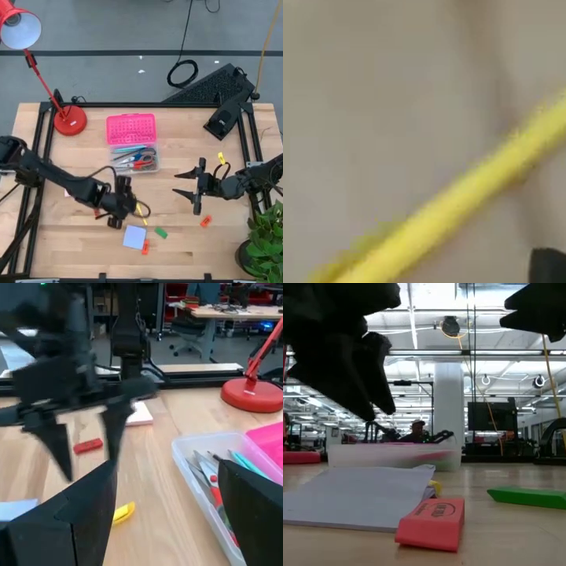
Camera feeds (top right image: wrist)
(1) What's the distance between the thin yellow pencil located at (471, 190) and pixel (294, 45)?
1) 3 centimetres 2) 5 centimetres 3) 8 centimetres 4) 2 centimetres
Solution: 3) 8 centimetres
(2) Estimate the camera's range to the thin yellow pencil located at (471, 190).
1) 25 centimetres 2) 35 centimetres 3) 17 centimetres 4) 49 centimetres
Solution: 3) 17 centimetres
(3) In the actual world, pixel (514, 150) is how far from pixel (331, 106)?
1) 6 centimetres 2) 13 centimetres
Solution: 1) 6 centimetres
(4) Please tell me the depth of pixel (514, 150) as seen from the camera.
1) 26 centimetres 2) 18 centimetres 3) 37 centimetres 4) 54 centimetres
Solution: 2) 18 centimetres
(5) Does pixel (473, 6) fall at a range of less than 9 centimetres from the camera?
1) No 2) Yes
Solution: 1) No
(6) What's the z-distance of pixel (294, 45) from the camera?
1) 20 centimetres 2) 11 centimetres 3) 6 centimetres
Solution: 1) 20 centimetres
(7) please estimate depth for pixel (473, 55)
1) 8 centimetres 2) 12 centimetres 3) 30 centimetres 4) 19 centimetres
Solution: 4) 19 centimetres
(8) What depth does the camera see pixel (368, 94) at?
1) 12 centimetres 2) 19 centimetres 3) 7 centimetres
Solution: 2) 19 centimetres
